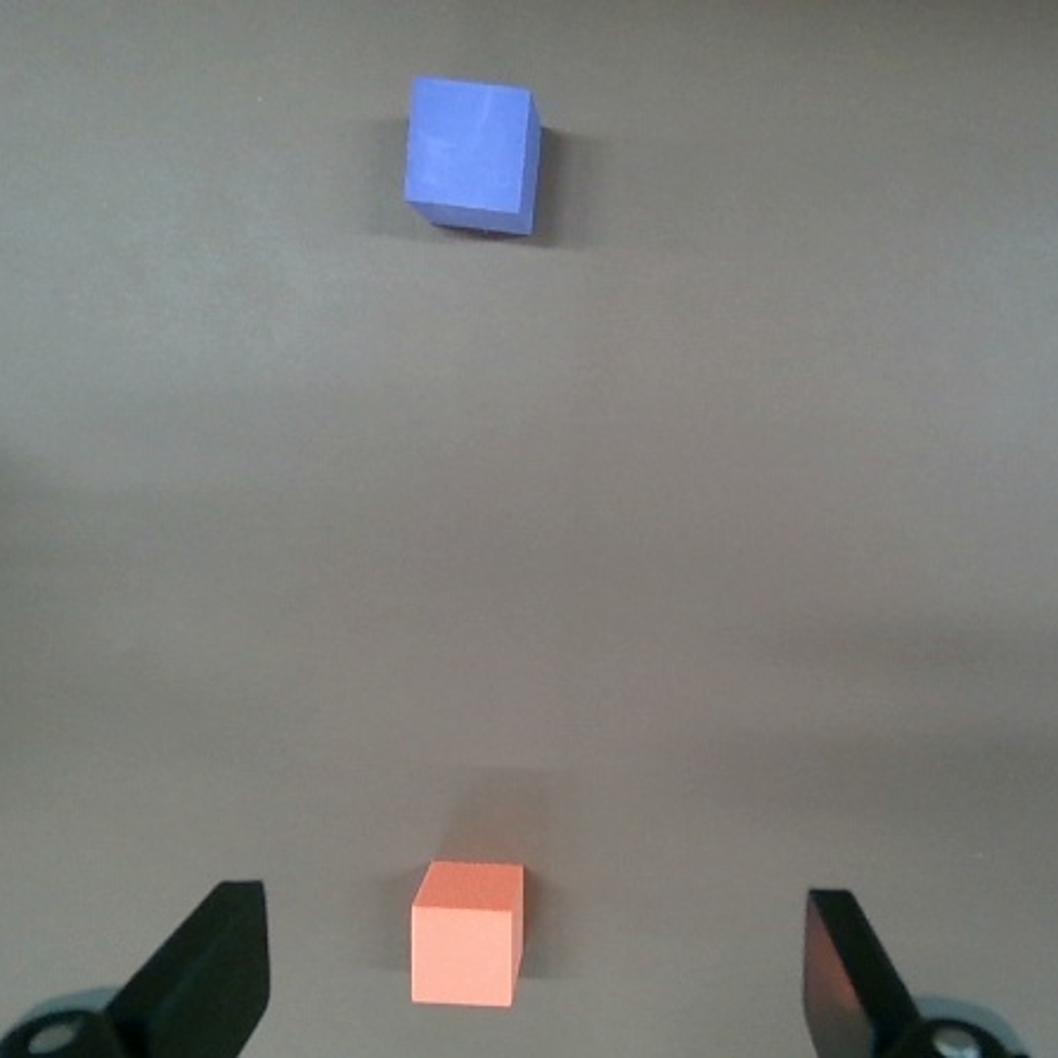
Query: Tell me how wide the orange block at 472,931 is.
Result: 2.5 inches
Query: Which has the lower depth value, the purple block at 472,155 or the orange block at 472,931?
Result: The purple block
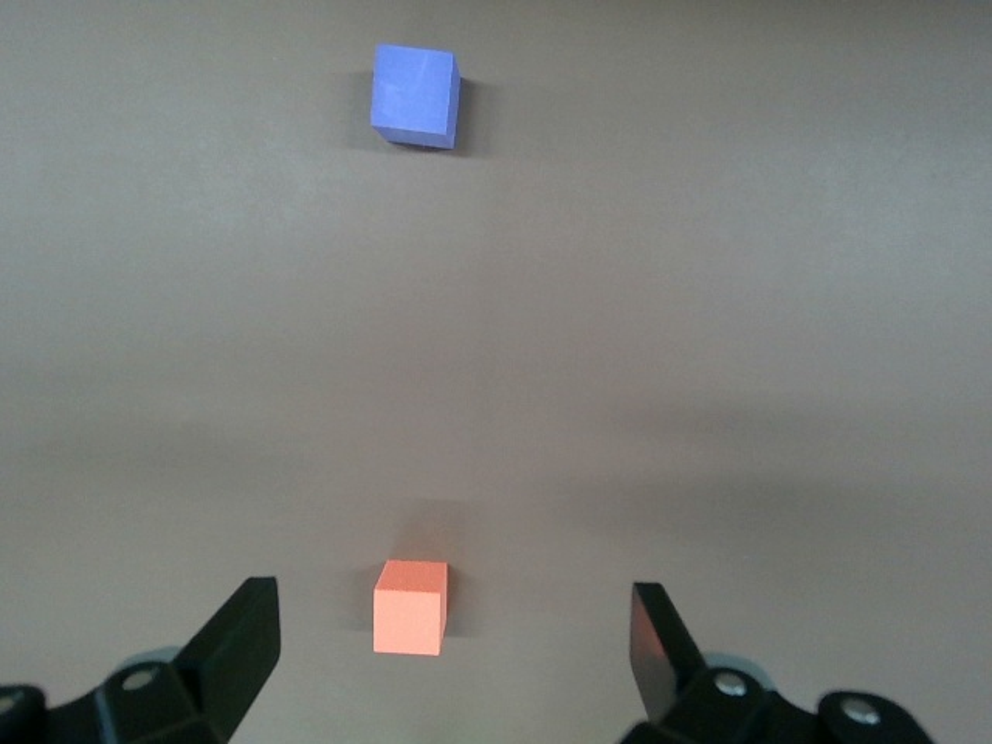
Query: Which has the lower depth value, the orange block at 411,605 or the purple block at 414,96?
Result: The purple block
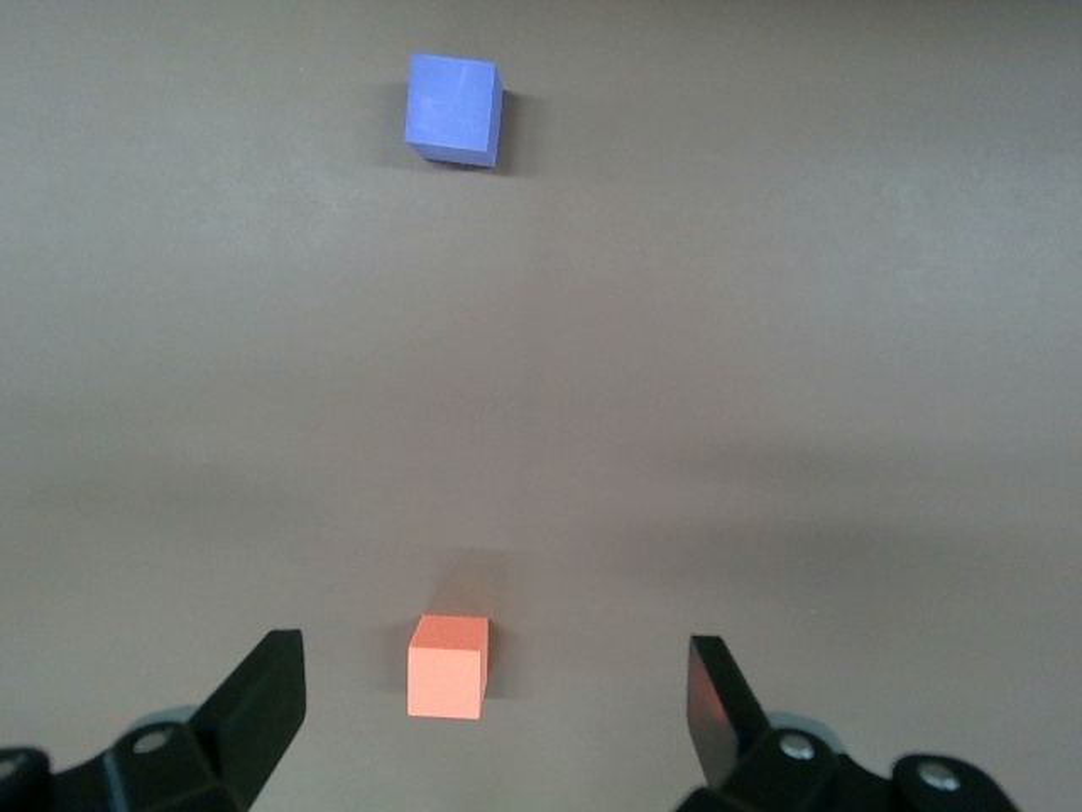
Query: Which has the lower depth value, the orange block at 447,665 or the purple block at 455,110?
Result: The purple block
